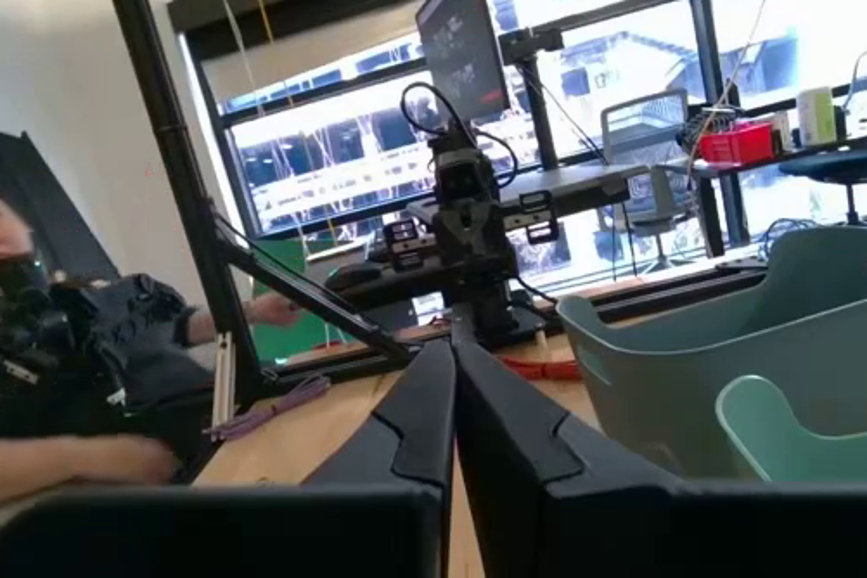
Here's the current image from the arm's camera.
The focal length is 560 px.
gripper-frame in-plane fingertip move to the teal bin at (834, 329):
25 cm to the right / 10 cm down.
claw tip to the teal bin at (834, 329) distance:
34 cm.
